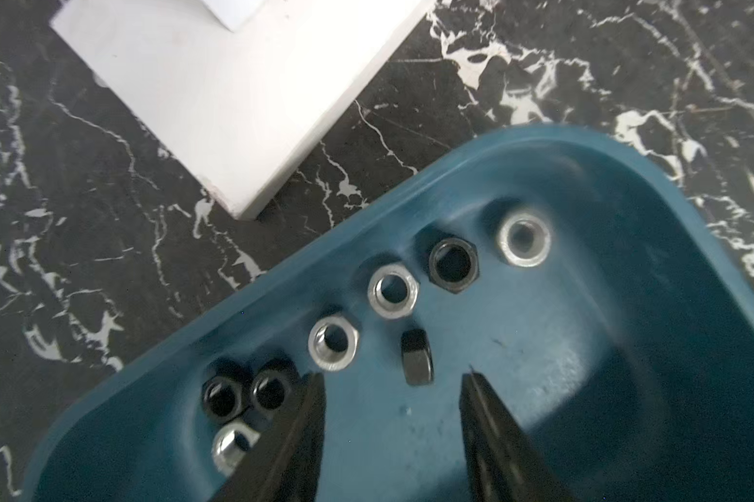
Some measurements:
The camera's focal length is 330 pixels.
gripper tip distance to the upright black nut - 5 centimeters
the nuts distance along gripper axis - 7 centimeters
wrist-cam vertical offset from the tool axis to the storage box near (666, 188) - 5 centimeters up
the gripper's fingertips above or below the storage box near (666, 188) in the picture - below
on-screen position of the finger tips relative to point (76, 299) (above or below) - below
